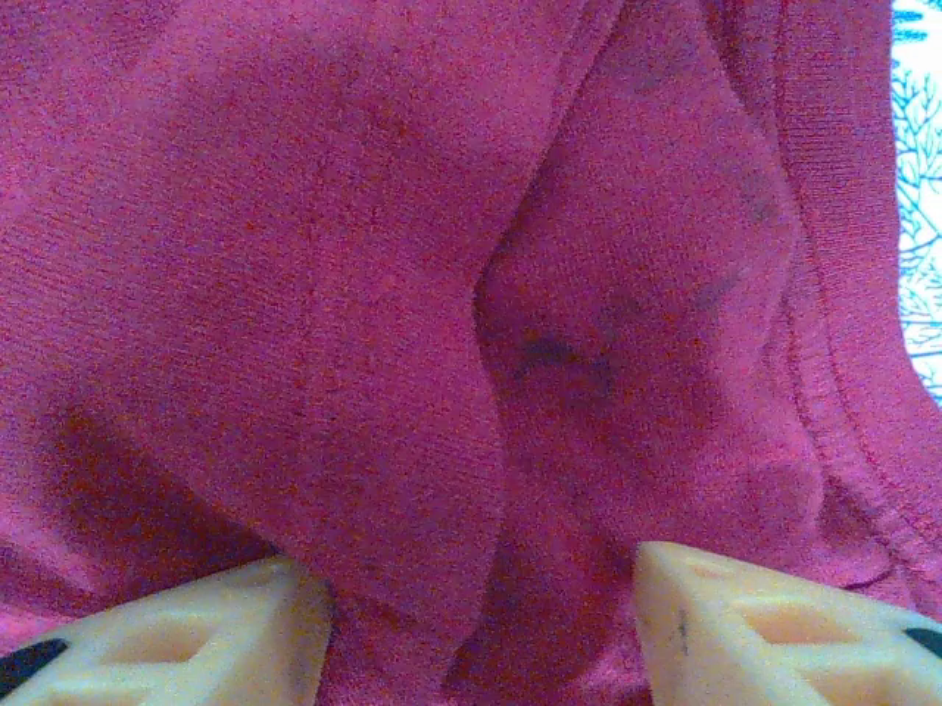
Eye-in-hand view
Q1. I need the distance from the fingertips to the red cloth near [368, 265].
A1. It's 52 millimetres.

